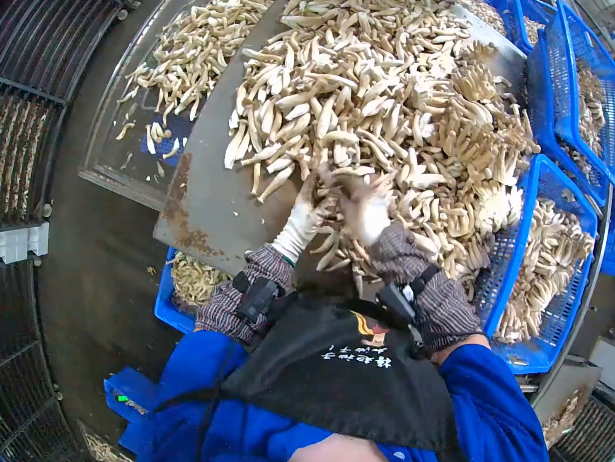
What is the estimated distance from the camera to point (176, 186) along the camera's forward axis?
1.873ft

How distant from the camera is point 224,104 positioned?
1.844 feet

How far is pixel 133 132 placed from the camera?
0.782 metres

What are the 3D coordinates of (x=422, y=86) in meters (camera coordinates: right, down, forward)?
(0.269, -0.345, 0.486)

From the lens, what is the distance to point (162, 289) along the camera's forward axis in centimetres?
111.0

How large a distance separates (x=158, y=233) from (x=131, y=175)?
438 mm

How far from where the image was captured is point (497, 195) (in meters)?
0.461

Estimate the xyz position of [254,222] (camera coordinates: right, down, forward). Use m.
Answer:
(-0.125, -0.019, 0.591)

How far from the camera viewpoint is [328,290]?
590mm

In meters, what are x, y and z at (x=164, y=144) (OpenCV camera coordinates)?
(-0.529, -0.316, 0.787)

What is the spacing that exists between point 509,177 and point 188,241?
79.7 centimetres

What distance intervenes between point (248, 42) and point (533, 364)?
1283mm

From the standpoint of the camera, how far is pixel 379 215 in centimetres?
44.1

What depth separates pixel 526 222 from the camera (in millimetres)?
416

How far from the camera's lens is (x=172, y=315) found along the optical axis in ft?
3.916

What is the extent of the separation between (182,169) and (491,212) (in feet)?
2.471

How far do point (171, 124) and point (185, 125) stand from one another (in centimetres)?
6.1
